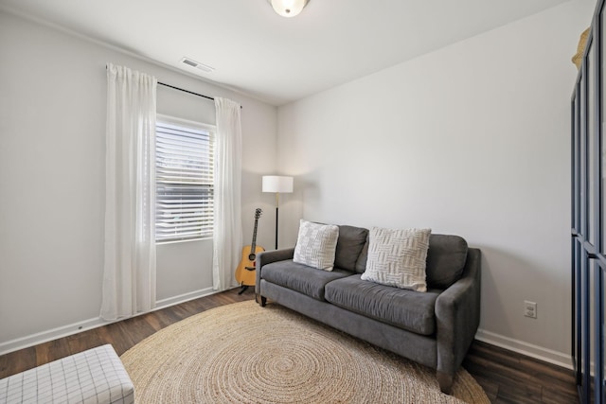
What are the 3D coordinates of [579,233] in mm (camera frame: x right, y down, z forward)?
(1638, 185, 1608)

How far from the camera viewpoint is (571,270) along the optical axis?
1941 millimetres

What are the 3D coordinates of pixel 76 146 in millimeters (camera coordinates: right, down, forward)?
(-2028, -500, 2424)

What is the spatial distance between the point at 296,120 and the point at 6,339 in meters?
3.68

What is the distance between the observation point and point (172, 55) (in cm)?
275

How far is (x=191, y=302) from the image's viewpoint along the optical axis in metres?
3.14

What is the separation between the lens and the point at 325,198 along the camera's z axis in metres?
3.59

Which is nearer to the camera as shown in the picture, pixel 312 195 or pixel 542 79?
pixel 542 79

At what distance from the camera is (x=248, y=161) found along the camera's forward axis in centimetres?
386

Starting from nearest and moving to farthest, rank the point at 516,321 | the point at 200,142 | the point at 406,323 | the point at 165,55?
the point at 406,323, the point at 516,321, the point at 165,55, the point at 200,142

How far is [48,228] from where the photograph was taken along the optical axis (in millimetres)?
2307

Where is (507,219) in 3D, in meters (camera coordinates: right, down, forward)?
(1.68, 0.15, 2.22)

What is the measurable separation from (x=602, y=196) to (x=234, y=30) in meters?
2.60

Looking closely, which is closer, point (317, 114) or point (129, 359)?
point (129, 359)

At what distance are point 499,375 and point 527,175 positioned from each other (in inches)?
58.5

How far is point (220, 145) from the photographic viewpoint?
3.40 metres

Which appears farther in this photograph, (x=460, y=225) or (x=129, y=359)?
(x=460, y=225)

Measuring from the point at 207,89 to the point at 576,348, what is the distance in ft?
13.5

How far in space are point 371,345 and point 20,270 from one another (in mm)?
2909

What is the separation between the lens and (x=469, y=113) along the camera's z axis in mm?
2414

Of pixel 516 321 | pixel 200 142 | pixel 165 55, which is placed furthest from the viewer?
pixel 200 142

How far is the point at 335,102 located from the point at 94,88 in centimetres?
256

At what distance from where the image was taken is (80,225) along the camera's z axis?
245 centimetres
